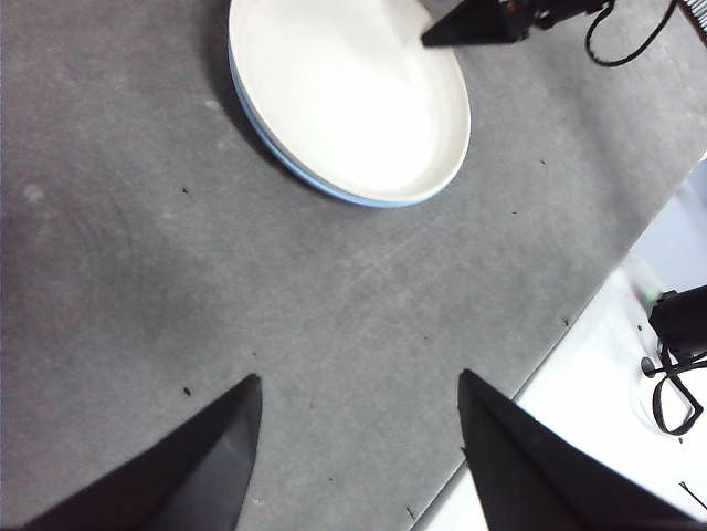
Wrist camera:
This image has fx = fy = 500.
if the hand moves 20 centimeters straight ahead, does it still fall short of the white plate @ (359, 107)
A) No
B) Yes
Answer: B)
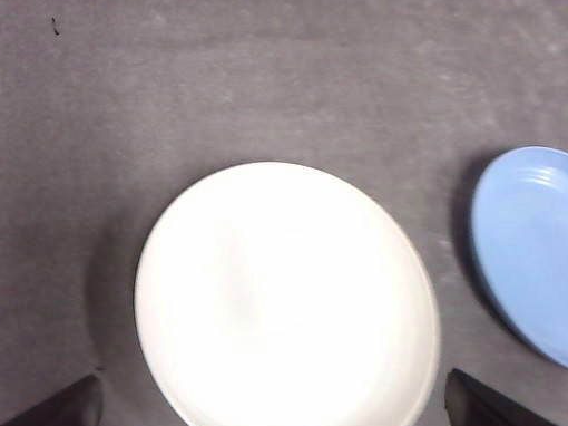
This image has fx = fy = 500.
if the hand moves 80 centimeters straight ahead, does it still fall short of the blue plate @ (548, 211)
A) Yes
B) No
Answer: B)
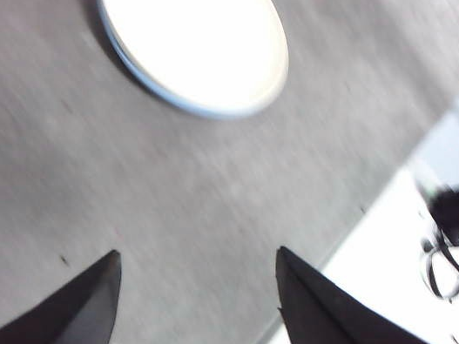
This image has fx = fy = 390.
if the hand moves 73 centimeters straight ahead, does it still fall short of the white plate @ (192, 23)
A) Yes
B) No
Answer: B)
